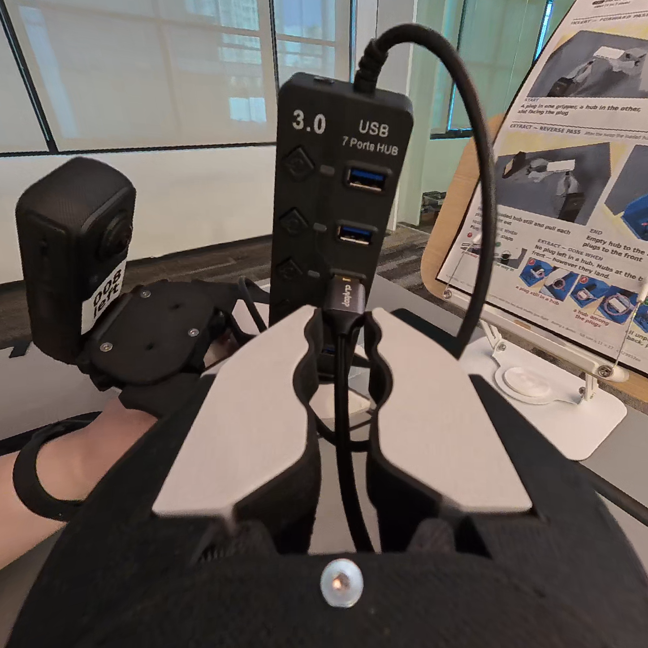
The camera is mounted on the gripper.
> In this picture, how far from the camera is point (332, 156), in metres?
0.128 metres
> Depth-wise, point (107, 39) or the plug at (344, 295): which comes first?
the plug at (344, 295)
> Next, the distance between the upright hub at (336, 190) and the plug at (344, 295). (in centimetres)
3.9 centimetres
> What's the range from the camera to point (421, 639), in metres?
0.043 metres
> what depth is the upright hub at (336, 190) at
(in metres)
0.134 metres
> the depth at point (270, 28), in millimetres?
2669 millimetres
